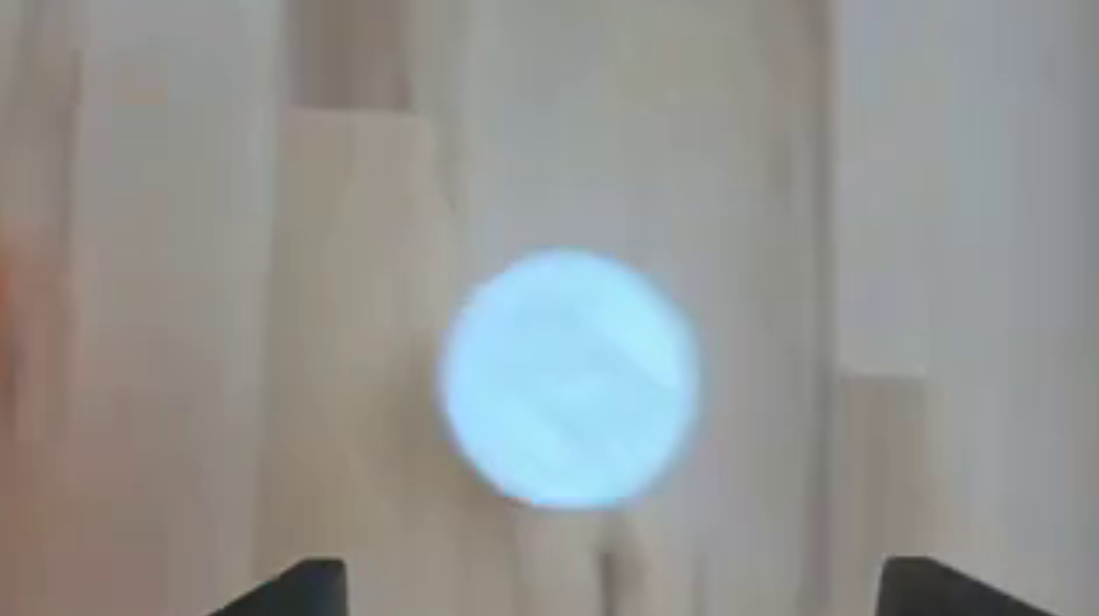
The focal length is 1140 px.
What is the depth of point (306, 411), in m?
0.254
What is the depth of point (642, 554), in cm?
26.1
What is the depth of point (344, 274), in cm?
25.7
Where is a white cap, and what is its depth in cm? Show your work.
Pixel: (568, 358)
Opposite edges: (478, 291), (661, 474)
Size in the image = √((661 - 478)² + (474 - 291)²) = 259 px
Actual size ≈ 4.4 cm
Distance = focal length × actual size / size in the image = 1140 × 4.4 / 259 = 19.4 cm
